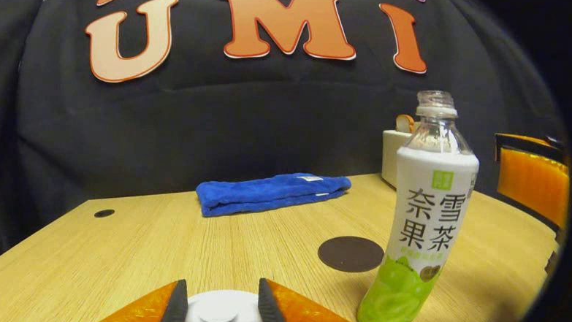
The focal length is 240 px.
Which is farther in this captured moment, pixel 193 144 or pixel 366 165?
pixel 366 165

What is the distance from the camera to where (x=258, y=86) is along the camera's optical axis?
0.576 meters

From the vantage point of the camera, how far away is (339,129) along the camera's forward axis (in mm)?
648

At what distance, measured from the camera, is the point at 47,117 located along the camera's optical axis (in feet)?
1.421

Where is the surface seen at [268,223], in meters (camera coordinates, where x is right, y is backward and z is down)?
(-0.031, -0.441, 0.139)

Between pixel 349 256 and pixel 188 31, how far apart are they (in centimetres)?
68.6

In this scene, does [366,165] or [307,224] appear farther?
[366,165]

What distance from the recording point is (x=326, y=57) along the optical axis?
1.920 ft

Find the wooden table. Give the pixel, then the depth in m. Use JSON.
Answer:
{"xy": [159, 242], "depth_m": 0.346}

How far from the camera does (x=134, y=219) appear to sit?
42.9cm

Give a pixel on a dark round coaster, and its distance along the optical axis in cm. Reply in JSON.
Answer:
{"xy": [351, 254], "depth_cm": 31.3}

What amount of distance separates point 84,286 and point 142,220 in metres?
0.255

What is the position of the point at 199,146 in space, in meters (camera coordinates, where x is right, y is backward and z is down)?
(-0.226, -0.582, -0.047)

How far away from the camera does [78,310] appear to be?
5.21 inches

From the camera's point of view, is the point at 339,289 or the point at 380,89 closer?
the point at 339,289

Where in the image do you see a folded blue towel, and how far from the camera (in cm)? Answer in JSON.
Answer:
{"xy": [272, 192], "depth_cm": 52.8}

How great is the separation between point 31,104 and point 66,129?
20.6 centimetres

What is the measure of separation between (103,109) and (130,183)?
0.268 m

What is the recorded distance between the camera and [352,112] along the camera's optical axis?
642 millimetres

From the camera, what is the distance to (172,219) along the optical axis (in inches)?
17.56

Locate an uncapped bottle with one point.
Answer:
(426,212)
